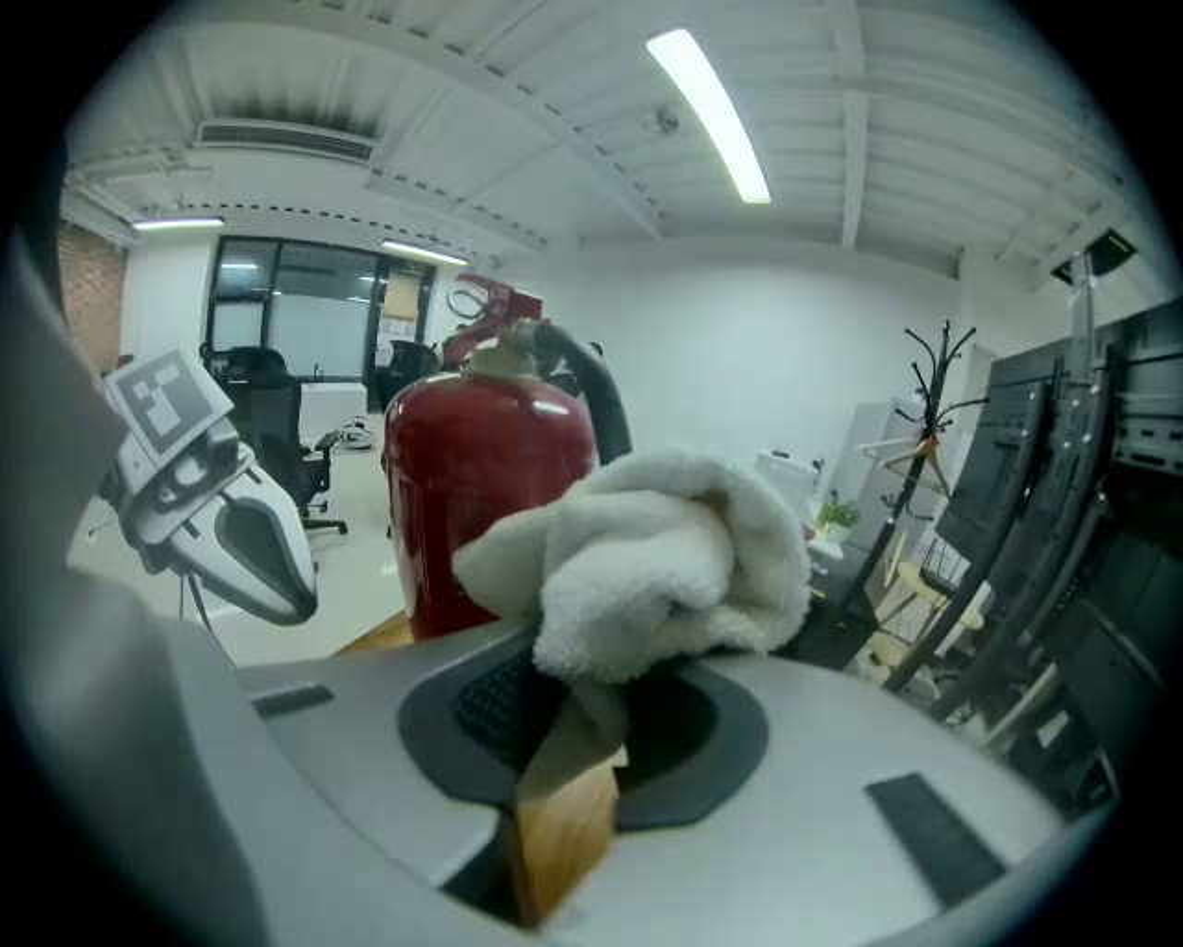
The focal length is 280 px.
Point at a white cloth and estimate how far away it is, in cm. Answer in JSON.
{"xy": [668, 553], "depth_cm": 6.9}
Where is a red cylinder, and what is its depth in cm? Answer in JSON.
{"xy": [477, 448], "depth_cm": 12.0}
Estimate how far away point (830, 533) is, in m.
0.989
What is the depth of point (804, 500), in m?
1.094
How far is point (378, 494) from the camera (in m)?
1.968
